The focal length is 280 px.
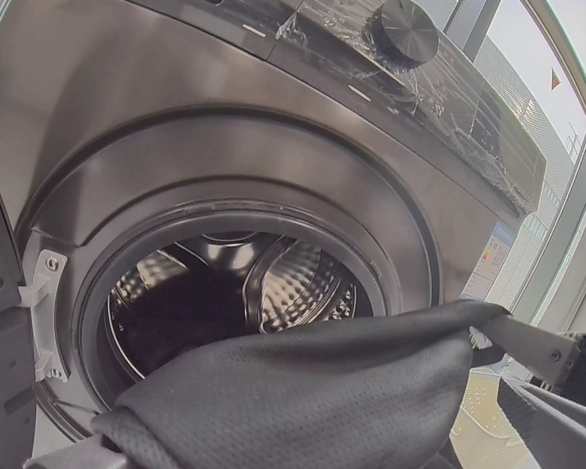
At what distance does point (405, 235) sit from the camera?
10.16 inches

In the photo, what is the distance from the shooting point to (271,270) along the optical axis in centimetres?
55.6

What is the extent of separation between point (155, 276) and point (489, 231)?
567mm

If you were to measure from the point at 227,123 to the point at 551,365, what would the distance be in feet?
0.839

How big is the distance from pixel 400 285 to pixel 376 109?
0.598 feet

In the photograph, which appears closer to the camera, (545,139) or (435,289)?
(435,289)

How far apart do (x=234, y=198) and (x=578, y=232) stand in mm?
2225

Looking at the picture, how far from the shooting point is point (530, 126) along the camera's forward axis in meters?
1.022

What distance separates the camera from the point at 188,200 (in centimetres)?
20.5

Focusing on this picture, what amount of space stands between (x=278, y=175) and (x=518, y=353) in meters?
0.204

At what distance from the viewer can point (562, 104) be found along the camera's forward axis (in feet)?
3.447

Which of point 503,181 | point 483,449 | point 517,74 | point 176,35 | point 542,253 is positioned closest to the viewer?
point 176,35

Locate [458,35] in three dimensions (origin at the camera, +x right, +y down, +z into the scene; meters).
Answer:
(0.553, -0.741, 0.745)

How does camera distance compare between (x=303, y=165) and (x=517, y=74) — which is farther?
(x=517, y=74)

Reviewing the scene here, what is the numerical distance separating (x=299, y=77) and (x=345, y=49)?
0.132 feet

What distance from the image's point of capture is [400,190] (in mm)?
237

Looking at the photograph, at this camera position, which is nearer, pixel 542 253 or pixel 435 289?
pixel 435 289

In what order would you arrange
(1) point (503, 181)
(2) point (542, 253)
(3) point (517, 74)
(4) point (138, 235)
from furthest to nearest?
(2) point (542, 253) > (3) point (517, 74) > (1) point (503, 181) > (4) point (138, 235)

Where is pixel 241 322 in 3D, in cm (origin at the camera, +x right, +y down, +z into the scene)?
(-11.0, 17.7, 55.4)

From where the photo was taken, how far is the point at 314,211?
23.1 centimetres

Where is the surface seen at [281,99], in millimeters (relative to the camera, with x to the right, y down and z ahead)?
(-11, -96, 188)

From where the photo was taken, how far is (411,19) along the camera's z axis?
0.173 metres

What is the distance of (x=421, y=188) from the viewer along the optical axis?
0.775 ft
